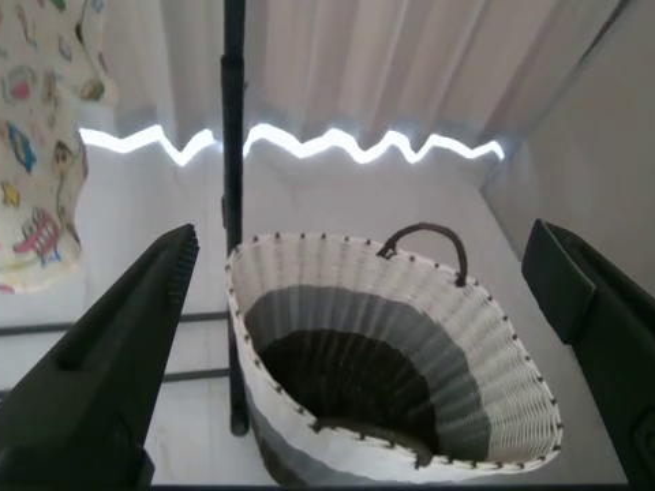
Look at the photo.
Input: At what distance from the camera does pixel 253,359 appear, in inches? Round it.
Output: 22
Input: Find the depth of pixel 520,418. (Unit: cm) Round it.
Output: 67
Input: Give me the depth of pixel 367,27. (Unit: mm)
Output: 1140
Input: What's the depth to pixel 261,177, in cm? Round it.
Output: 136
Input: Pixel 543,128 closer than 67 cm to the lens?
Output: No.
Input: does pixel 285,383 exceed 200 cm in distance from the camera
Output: No.
